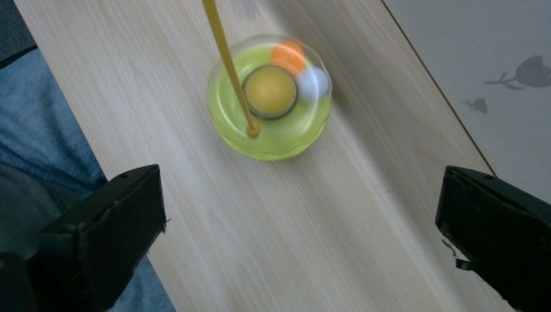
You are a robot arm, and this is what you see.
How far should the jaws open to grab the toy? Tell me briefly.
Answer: The width of the toy is 0.034m.
